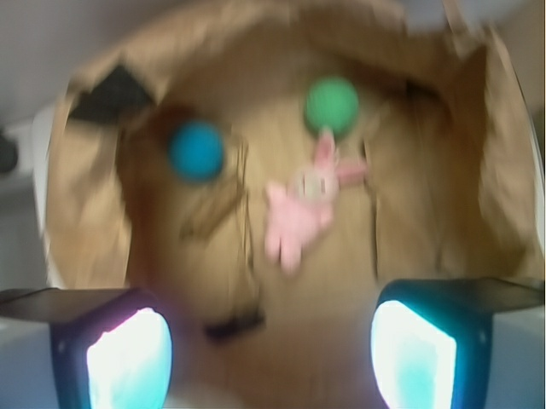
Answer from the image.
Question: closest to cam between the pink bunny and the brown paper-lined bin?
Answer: the brown paper-lined bin

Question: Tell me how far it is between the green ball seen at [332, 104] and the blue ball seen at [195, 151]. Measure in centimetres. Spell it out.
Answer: ten centimetres

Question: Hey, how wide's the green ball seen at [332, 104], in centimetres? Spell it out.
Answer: four centimetres

